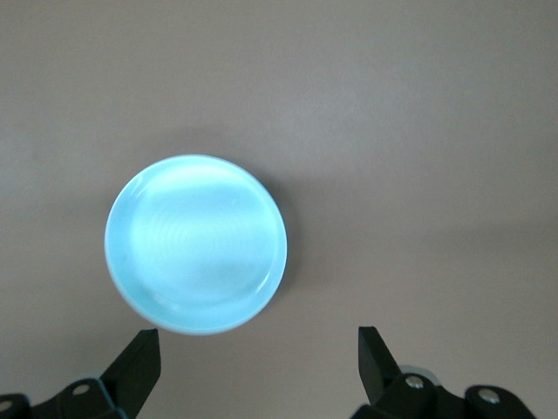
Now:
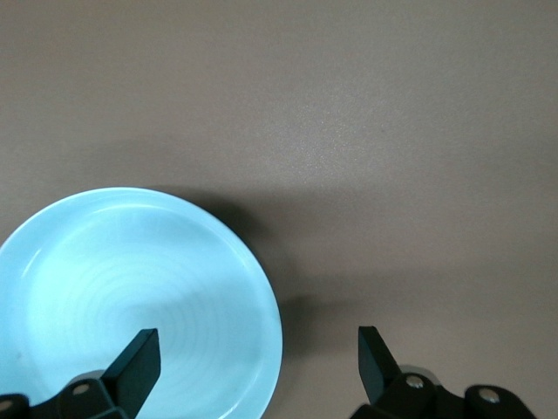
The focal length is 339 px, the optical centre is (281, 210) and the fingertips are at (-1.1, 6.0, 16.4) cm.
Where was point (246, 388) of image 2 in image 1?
[258, 286]
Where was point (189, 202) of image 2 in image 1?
[242, 171]
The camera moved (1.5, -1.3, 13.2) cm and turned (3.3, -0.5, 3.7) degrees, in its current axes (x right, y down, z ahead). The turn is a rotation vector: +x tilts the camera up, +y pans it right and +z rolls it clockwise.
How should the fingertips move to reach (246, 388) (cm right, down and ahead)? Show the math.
Same point in image 1: (258, 286)
Lens distortion: small
Corrected for the turn = (258, 286) rotated by (-3.3, 0.5, -3.7) degrees = (266, 308)
Shift in y = 308 - 388 = -80 px
Pixels from centre = 308 - 210 = 98 px
Depth = (focal length * move down - pixels from centre * move ahead) / shift = (339 * (-1.3) - 98 * 13.2) / (-80) = (-440.7 - 1293.6) / (-80) = -1734.3 / (-80) = 21.7 cm
Right of the camera = (x - centre x) * depth / focal length = (246 - 281) * 21.7 / 339 = -2.2 cm
Down from the camera = (y - centre y) * depth / focal length = (388 - 210) * 21.7 / 339 = 11.4 cm
From the fingertips = (right, down, depth) - fingertips = (-2.2, 11.4, 21.7) - (-1.1, 6.0, 16.4) = (-1.1, 5.4, 5.3) cm
Is that point where the fingertips would close? no
